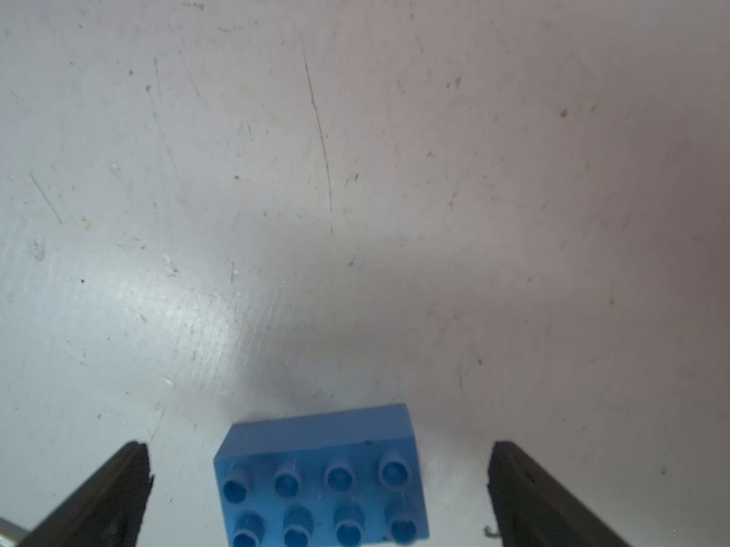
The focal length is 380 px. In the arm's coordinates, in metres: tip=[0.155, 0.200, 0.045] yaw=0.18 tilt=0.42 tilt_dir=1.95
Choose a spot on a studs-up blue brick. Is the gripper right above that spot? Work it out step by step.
Studs-up blue brick: pixel (319, 481)
Going straight down, the gripper lands at: (332, 394)
Offset right in the picture ~ -0.003 m
Offset up in the picture ~ -0.016 m
Picture right, in the arm's axes = (cos(yaw), sin(yaw)) = (cos(0.18), sin(0.18)) = (0.984, 0.179)
Picture up, in the arm's axes = (-sin(yaw), cos(yaw)) = (-0.179, 0.984)
Move = offset right * picture right + offset up * picture up = -0.003 * (0.984, 0.179) + (-0.016) * (-0.179, 0.984) = (0.000, -0.016) m
New position = tip + move = (0.155, 0.200) + (0.000, -0.016) = (0.155, 0.184) m
Distance to move = sqrt(0.000**2 + (-0.016)**2) = 0.016 m
Lined up (within 0.02 m)? 0.016 < 0.02, so yes
